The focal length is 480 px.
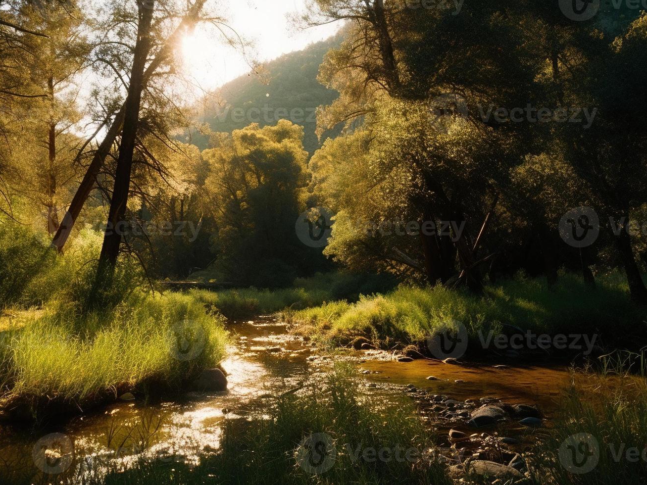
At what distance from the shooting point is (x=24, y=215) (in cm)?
1675

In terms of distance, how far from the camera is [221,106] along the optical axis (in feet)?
46.6

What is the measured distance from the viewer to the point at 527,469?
464cm

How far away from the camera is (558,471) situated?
4.31 metres

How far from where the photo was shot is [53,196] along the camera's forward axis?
19.0m

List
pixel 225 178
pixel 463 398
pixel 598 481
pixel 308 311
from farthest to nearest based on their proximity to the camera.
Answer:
pixel 225 178 > pixel 308 311 > pixel 463 398 > pixel 598 481

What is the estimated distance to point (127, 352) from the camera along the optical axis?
877cm

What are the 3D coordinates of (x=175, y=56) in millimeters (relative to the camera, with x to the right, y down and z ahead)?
(-4057, -5087, 12980)

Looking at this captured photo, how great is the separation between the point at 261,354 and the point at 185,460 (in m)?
8.65

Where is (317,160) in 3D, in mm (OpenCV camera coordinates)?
(-533, -6631, 39260)

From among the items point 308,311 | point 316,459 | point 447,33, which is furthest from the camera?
point 308,311

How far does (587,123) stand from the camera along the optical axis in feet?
48.5

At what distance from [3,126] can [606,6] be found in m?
29.6

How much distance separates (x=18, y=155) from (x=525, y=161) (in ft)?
52.5

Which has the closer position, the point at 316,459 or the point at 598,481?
the point at 598,481

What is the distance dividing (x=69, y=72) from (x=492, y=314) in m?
14.6

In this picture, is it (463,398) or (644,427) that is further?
(463,398)

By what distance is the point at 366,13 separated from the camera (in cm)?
1926

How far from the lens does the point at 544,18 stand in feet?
61.5

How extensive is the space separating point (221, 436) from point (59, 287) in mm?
8229

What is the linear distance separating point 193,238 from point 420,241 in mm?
25420

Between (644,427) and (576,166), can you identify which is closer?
(644,427)

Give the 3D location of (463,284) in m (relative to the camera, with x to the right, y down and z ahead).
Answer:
(5.15, 1.57, 18.36)
